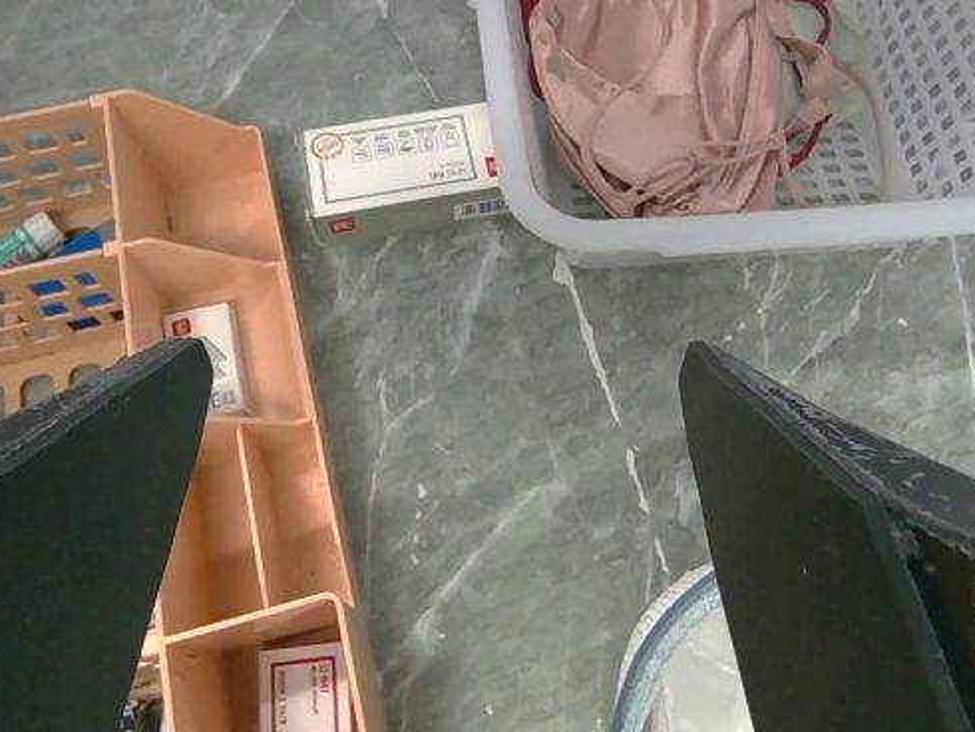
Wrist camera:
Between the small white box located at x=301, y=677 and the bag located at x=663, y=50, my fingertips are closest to the small white box.
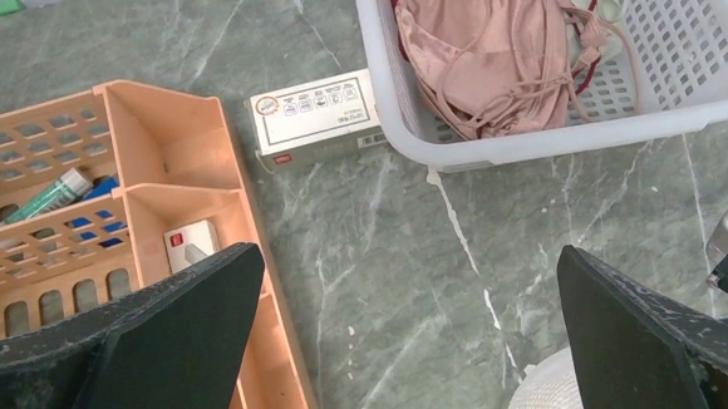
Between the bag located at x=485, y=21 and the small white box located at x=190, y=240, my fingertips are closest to the small white box.
